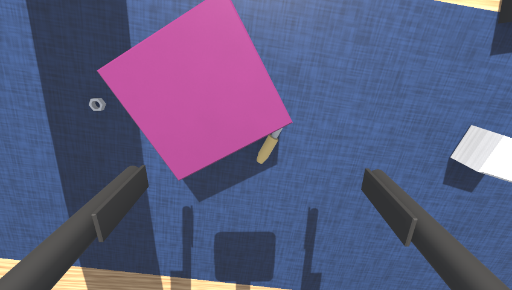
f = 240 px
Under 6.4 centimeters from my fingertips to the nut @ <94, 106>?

nope

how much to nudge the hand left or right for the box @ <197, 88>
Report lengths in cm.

3.2 centimeters left

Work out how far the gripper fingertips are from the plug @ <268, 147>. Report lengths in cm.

about 8.4 centimeters

